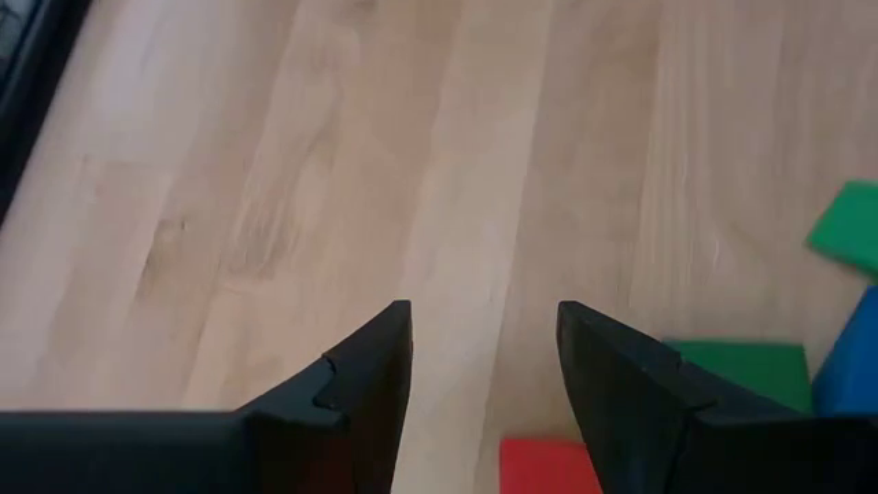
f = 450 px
(1) Would a sideways shift to the camera's left take the gripper away from or toward the blue block seen at 845,383?
Solution: away from
(2) If the blue block seen at 845,383 and the red block seen at 546,467 traded places, would the red block seen at 546,467 then be on the right or left of the blue block seen at 845,383 in the photo?
Solution: right
